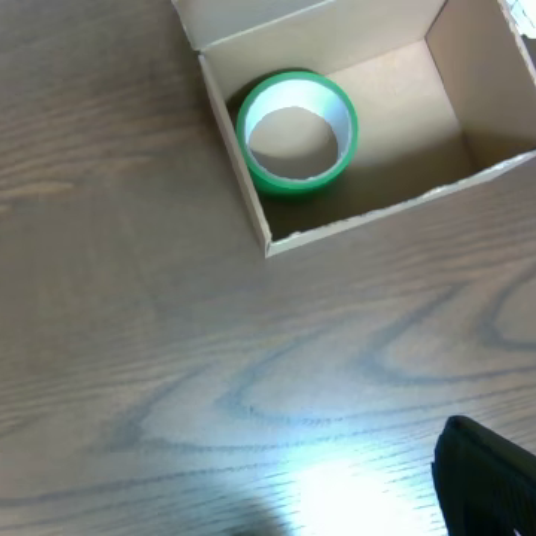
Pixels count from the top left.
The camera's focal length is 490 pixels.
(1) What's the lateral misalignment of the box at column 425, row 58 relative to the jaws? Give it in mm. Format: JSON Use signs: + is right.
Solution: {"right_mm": 180}
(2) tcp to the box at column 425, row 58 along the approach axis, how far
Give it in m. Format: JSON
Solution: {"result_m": 0.366}
